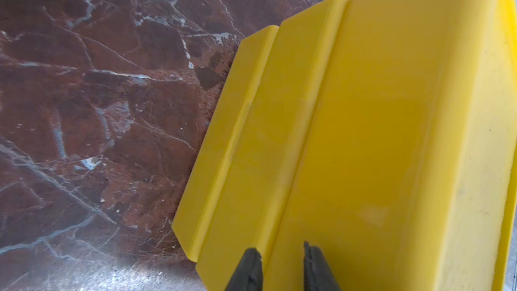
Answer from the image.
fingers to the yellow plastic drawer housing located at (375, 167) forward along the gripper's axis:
1.5 centimeters.
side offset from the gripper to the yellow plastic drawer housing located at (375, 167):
Right by 3.8 centimeters.
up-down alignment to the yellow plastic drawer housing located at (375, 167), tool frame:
Up by 3.3 centimeters.
